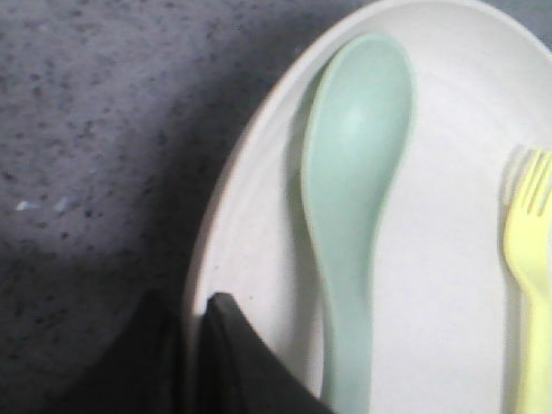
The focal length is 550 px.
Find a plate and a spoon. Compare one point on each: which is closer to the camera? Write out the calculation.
Plate: pixel (446, 306), depth: about 19.9 cm
Spoon: pixel (358, 126), depth: about 16.9 cm
Comparison: 16.9 < 19.9
Answer: spoon
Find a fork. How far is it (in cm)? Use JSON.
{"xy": [528, 219], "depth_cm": 22.3}
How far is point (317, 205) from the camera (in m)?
0.16
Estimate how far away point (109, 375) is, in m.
0.08
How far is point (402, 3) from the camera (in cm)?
16.1
